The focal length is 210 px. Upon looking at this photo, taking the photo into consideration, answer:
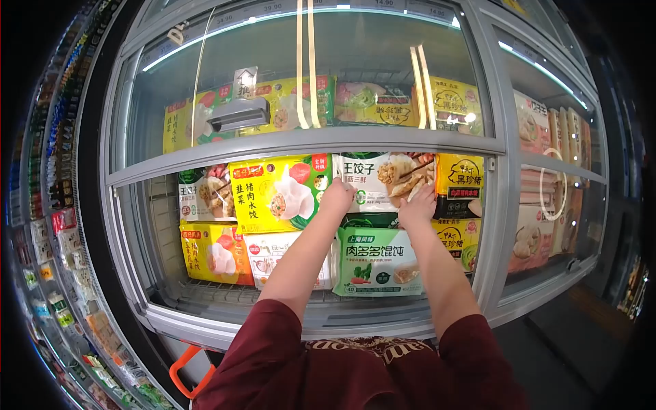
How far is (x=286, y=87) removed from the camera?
0.51 meters

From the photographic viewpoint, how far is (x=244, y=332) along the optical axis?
21.8 centimetres

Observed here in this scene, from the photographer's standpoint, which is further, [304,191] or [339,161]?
[304,191]

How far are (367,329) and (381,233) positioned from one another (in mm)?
232

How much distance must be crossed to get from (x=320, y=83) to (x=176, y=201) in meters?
0.62

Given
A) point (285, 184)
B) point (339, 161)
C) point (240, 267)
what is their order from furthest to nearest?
point (240, 267) > point (285, 184) > point (339, 161)

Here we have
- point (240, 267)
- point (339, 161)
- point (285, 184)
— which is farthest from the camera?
point (240, 267)

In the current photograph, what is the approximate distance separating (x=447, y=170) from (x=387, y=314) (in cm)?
40.6

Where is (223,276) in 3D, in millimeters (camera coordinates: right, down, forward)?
(-357, 206, 614)

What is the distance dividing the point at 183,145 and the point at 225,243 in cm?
32.7

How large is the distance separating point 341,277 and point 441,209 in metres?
0.29

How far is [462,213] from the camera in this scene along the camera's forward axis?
18.11 inches

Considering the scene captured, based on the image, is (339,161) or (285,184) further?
(285,184)

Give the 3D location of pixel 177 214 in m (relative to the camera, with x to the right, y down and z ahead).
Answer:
(-0.562, -0.002, 0.621)

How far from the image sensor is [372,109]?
57.9 cm

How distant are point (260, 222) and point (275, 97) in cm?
34.6

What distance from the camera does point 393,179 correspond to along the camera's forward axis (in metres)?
0.48

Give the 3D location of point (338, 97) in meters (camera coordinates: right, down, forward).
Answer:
(0.021, -0.350, 0.564)

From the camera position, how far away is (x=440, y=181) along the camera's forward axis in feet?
1.49

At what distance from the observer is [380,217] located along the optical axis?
1.751 feet

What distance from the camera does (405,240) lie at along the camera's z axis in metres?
0.48

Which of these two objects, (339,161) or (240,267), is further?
(240,267)

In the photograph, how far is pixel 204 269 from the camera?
0.60m
